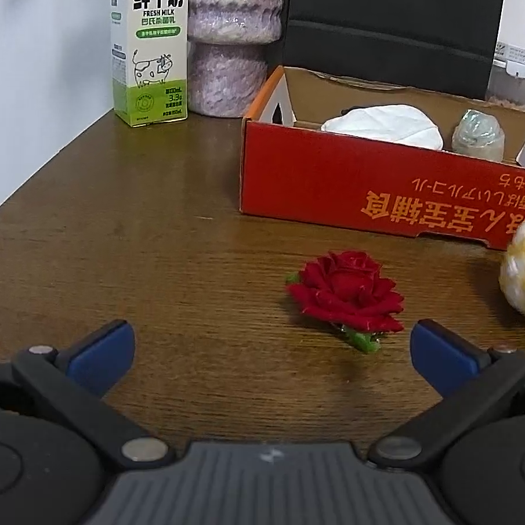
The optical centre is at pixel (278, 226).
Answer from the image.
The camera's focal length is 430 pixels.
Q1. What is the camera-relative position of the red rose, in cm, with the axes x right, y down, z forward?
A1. (3.4, 3.5, 20.2)

